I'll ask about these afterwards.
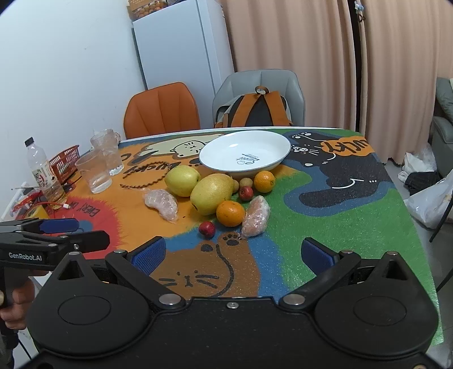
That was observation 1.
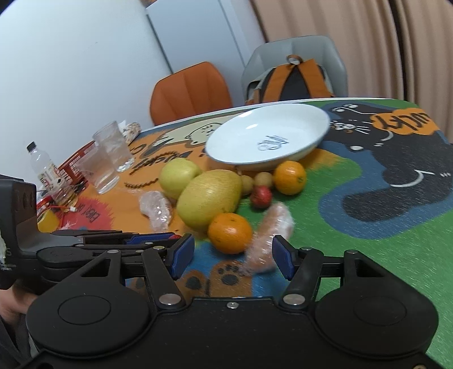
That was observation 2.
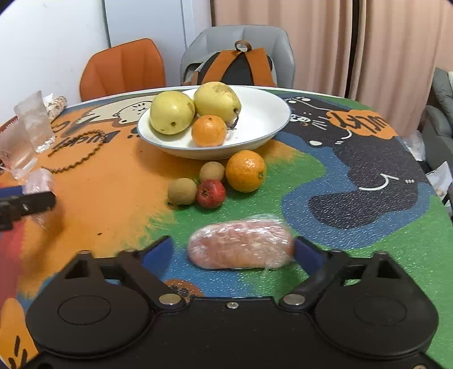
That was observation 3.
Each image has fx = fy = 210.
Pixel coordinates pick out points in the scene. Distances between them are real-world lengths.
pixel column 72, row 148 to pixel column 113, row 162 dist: 14 centimeters
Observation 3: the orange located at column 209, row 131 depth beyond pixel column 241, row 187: 4 centimeters
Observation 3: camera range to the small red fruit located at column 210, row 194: 18 centimeters
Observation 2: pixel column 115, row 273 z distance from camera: 7 centimeters
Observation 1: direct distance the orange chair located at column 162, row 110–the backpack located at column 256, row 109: 66 centimeters
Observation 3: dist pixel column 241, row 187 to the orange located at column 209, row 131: 8 centimeters
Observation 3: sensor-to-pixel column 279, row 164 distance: 24 centimeters
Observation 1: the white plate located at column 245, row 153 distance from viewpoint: 51 centimeters
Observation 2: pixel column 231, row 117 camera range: 54 centimeters
